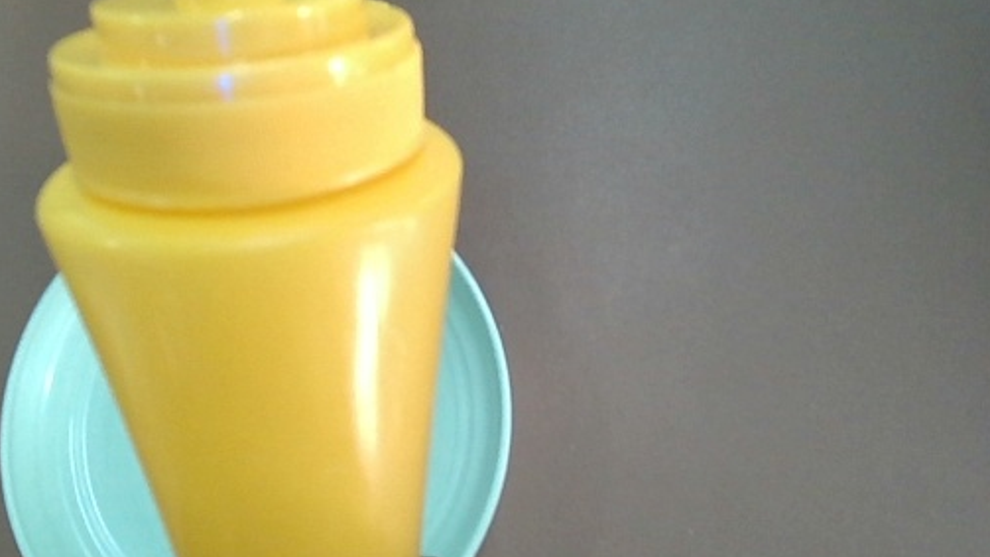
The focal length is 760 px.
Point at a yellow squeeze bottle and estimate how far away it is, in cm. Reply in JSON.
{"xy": [248, 209], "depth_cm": 6.4}
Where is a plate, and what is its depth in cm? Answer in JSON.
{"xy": [87, 528], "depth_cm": 29.6}
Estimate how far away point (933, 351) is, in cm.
27.6
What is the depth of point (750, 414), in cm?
28.1
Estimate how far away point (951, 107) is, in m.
0.294
